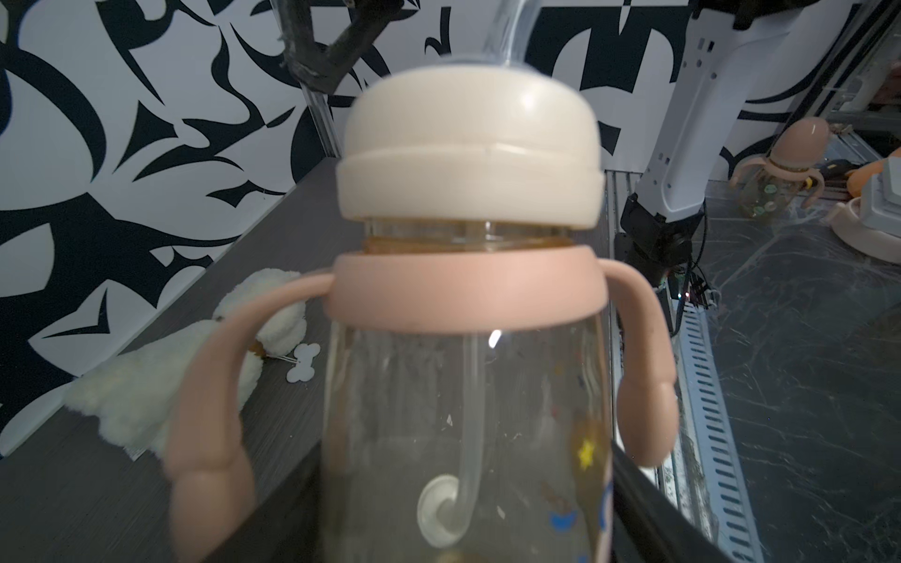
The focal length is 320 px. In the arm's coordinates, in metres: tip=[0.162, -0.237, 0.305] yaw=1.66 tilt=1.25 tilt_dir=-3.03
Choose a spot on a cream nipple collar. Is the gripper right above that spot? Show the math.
Cream nipple collar: at (468, 160)
Spot straight below the gripper: (482, 554)
Error right in the image ~ 0.007 m (measured parallel to the ground, though from here the point appears left of the landing spot)
Error up in the image ~ 0.013 m
Image right, in the arm's axes = (cos(yaw), sin(yaw)) = (cos(1.66), sin(1.66)) = (-0.089, 0.996)
Image up, in the arm's axes = (-sin(yaw), cos(yaw)) = (-0.996, -0.089)
Move = error right * image right + error up * image up = 0.007 * (-0.089, 0.996) + 0.013 * (-0.996, -0.089) = (-0.014, 0.006) m
New position = tip + move = (0.162, -0.237) + (-0.014, 0.006) = (0.148, -0.231) m
Distance to move = sqrt((-0.014)**2 + 0.006**2) = 0.015 m
Lined up (within 0.02 m)? 0.015 < 0.02, so yes
